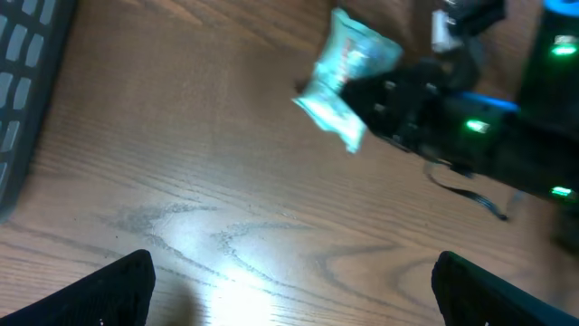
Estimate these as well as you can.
Query: Which way, and how far, should the hand shift sideways to be centered on the teal packet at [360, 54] in inches? Leave out the unit. Positive means right.
Result: +2.7
Query: Along the approach direction, how far is the teal packet past the fingertips in inches? Leave out the unit.
Result: 9.2
